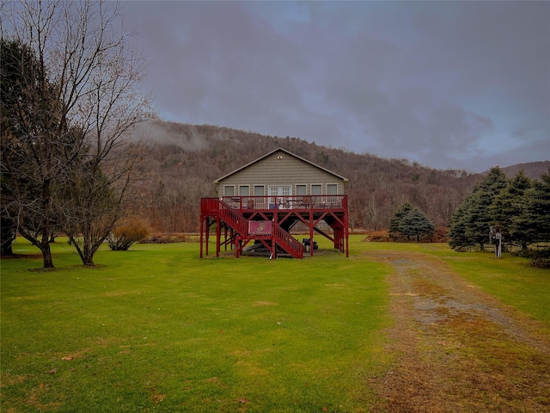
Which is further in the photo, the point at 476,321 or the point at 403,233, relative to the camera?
the point at 403,233

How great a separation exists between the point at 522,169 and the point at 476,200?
521 centimetres

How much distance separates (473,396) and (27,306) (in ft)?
34.3

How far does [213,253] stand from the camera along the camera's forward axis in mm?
27219

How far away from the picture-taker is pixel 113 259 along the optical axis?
75.5 ft

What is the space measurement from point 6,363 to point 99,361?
4.72ft

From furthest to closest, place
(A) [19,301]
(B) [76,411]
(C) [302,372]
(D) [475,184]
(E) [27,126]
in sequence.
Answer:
(D) [475,184]
(E) [27,126]
(A) [19,301]
(C) [302,372]
(B) [76,411]

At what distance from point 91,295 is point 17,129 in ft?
34.2

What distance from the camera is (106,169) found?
21.0m

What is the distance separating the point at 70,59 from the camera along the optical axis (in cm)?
1708

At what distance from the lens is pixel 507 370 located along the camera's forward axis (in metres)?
5.49

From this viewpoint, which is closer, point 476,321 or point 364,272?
point 476,321

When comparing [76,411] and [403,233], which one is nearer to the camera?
[76,411]

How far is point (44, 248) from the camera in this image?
16797 millimetres

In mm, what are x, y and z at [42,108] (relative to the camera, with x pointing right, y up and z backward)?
(-11302, 4742, -16797)

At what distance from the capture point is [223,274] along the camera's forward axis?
15.9 metres

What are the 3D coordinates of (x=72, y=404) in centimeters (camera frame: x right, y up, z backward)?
(-260, -254, -443)

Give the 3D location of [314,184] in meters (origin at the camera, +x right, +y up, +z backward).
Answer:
(3.16, 1.77, -27.89)

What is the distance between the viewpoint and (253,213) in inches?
999

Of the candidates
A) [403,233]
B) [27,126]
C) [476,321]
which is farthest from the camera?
[403,233]

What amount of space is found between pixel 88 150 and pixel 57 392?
17343mm

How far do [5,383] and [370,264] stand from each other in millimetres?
17620

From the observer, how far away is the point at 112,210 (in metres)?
18.5
